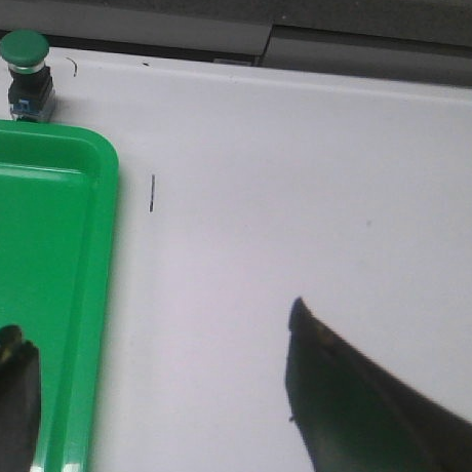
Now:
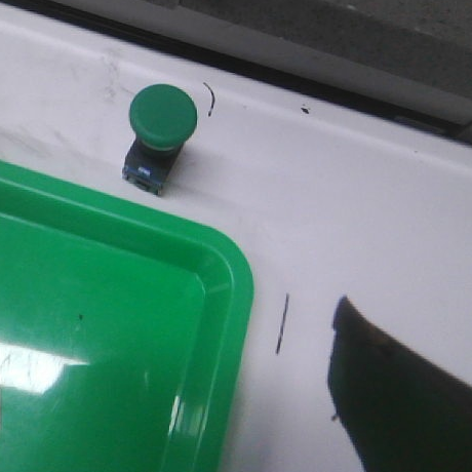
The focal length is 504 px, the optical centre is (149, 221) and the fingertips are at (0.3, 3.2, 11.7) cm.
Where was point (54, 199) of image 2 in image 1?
out of view
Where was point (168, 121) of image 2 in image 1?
[27, 48]
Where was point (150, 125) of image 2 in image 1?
[14, 52]
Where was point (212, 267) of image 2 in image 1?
[89, 159]
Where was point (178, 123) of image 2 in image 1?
[34, 48]
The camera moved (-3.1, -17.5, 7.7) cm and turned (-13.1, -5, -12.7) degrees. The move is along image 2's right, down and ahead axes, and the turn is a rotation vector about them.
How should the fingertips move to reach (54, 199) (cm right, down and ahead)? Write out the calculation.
In image 1: out of view, so can't triangulate
Depth by eye ≈ 29.9 cm
Right of the camera = (x - centre x) · depth / focal length = (54 - 149) · 29.9 / 504 = -5.6 cm
Down from the camera = (y - centre y) · depth / focal length = (199 - 221) · 29.9 / 504 = -1.3 cm
Offset = (right, down, depth) - fingertips = (-5.6, -1.3, 29.9) - (0.3, 3.2, 11.7) = (-5.9, -4.5, 18.2) cm
Is that point where the fingertips would close? no
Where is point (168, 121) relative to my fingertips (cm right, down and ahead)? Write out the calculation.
In image 1: (27, 48)
Lens distortion: small
Without the rotation = (27, 48) rotated by (13.1, 5, 12.7) degrees = (119, -111)
Disparity in y = -111 - 121 = -232 px
Pixels from centre = -111 - 221 = -332 px
Depth = (focal length · move down - pixels from centre · move ahead) / disparity = (504 · (-17.5) - (-332) · 7.7) / (-232) = (-8820 - (-2556.4)) / (-232) = -6263.6 / (-232) = 27.0 cm
Right of the camera = (x - centre x) · depth / focal length = (168 - 149) · 27.0 / 504 = 1.0 cm
Down from the camera = (y - centre y) · depth / focal length = (121 - 221) · 27.0 / 504 = -5.4 cm
Offset = (right, down, depth) - fingertips = (1.0, -5.4, 27.0) - (0.3, 3.2, 11.7) = (0.7, -8.6, 15.3) cm
Is that point where the fingertips would close? no
